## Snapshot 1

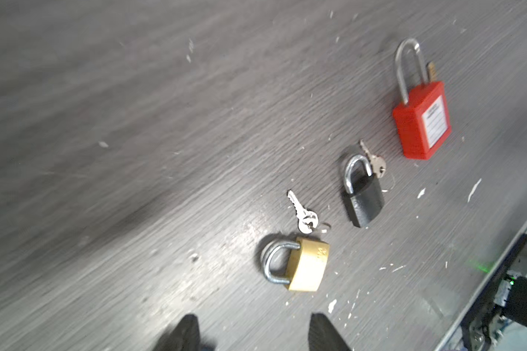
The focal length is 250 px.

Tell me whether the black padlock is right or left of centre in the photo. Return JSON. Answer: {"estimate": "right"}
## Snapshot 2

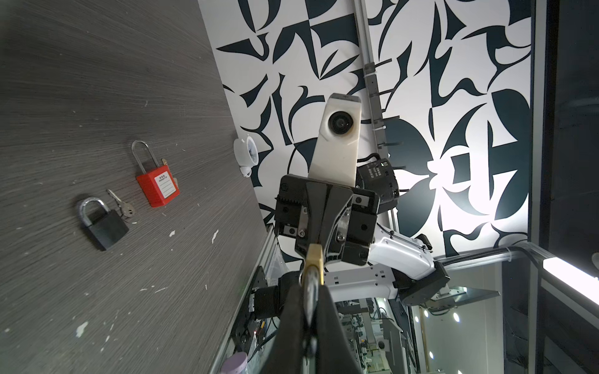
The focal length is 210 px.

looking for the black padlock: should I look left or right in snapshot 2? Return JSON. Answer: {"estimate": "left"}
